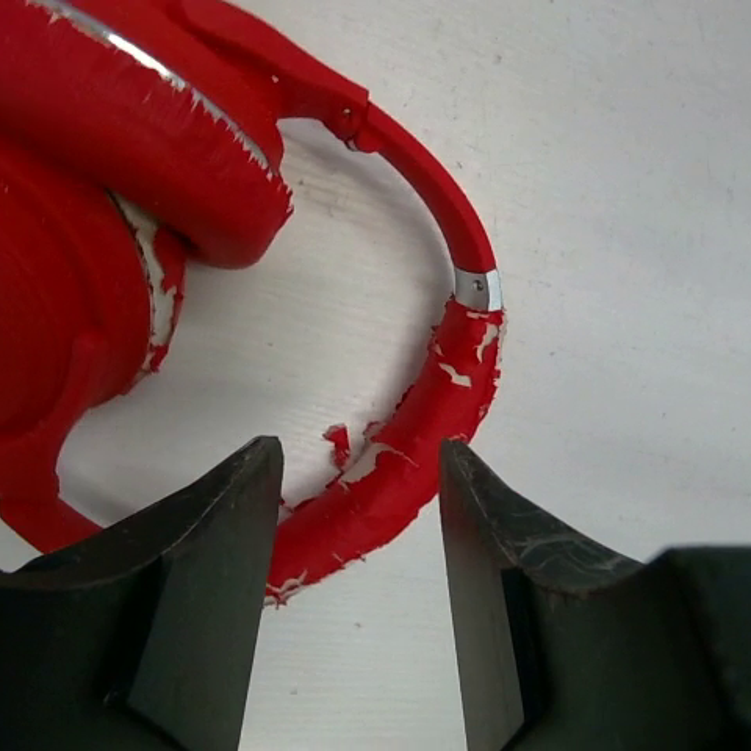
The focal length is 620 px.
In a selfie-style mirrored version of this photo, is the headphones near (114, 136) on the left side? no
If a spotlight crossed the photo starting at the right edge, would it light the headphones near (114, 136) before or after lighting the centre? after
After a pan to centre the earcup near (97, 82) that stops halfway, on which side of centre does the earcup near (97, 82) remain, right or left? left
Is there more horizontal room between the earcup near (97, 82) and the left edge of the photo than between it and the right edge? no
